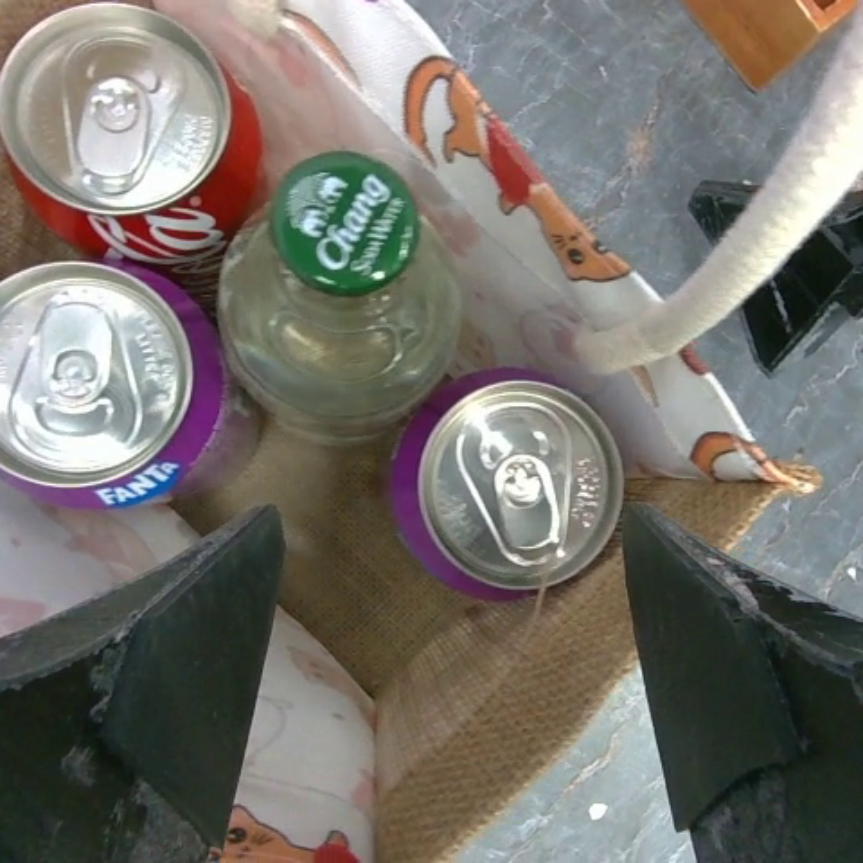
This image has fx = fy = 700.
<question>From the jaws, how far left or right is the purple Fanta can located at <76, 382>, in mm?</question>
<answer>It's 88 mm to the left.</answer>
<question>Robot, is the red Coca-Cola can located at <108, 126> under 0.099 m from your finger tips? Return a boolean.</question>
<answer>False</answer>
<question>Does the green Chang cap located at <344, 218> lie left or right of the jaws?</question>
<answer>It's left for the green Chang cap located at <344, 218>.</answer>
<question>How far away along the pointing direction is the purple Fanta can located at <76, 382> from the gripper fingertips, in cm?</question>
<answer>About 3.3 cm along the axis.</answer>
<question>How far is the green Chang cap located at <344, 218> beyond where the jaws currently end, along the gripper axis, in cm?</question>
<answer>About 2.7 cm along the axis.</answer>
